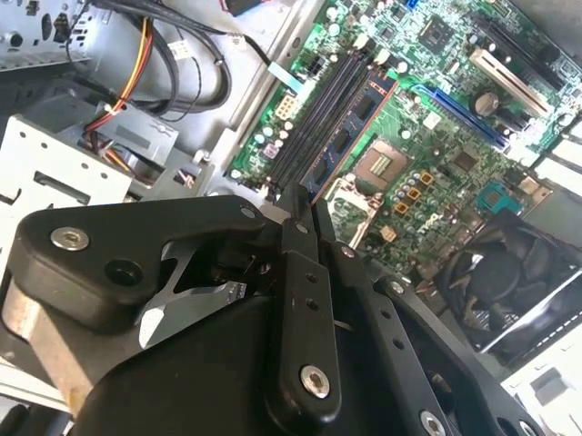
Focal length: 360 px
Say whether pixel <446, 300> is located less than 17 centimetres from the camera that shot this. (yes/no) no
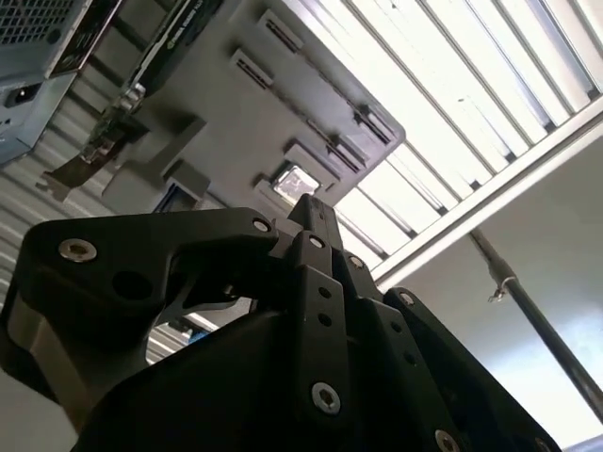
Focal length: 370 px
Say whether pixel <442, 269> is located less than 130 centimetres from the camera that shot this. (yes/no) yes
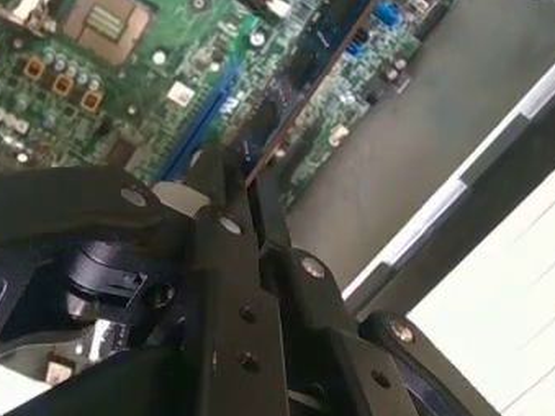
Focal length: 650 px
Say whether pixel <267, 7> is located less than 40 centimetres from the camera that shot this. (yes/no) yes
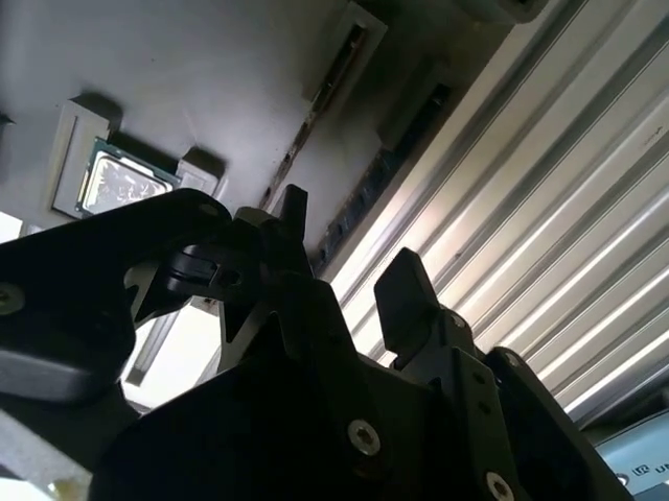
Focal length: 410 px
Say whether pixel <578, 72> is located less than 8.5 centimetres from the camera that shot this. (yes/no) no
